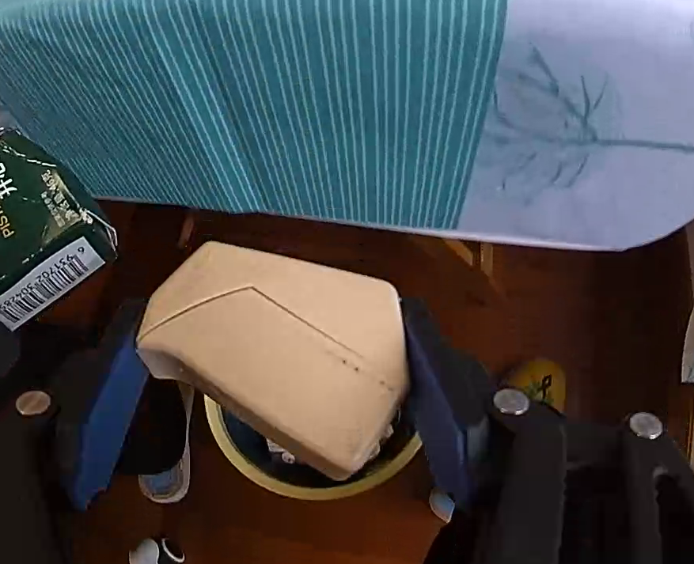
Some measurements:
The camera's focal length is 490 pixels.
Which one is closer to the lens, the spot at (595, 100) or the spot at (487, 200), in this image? the spot at (595, 100)
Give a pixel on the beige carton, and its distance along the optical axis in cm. (289, 350), 10.6 cm
